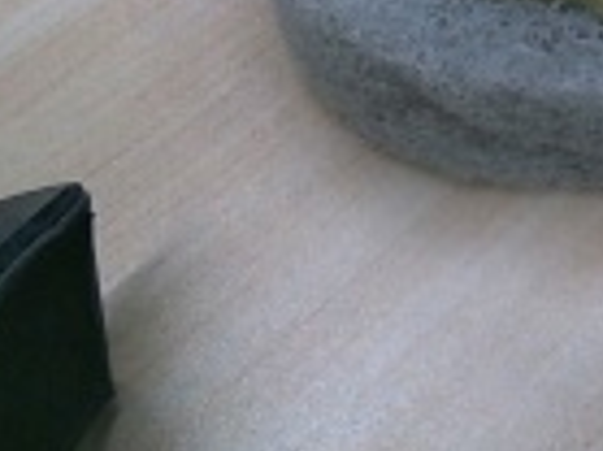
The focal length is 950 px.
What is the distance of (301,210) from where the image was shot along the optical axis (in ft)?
0.355

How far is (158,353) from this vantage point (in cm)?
10.5

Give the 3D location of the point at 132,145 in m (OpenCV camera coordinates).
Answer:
(-0.019, -0.010, 0.114)

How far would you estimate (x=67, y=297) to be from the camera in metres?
0.083

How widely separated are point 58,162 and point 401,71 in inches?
1.74

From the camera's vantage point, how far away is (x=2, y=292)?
0.244 feet

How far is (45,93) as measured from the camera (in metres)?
0.119

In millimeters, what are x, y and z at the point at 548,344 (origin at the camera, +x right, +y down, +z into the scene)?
(26, 13, 97)

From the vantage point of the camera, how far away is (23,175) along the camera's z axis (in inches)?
4.54

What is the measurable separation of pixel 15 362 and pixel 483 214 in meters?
0.052

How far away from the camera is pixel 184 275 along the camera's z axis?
10.7cm

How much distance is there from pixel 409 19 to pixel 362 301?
3.1 centimetres

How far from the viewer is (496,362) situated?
0.098 metres

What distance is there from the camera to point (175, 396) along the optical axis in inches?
4.04

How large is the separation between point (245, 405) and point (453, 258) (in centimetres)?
2.7

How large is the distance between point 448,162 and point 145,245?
0.035m

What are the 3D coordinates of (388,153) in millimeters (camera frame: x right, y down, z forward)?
(10, -8, 109)

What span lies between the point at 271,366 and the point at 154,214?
2.3 centimetres
